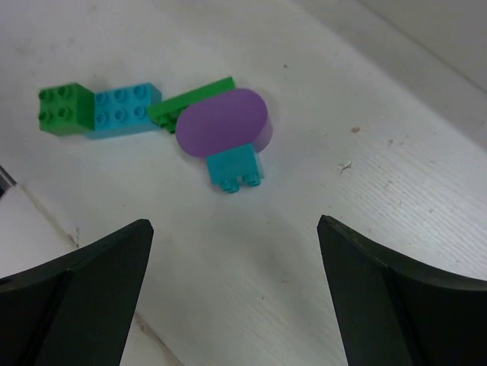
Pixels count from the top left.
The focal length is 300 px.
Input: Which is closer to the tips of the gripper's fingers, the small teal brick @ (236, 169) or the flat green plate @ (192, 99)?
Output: the small teal brick
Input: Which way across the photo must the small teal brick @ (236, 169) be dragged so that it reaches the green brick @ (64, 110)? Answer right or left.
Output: left
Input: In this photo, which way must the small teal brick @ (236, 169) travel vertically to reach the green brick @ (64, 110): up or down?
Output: up
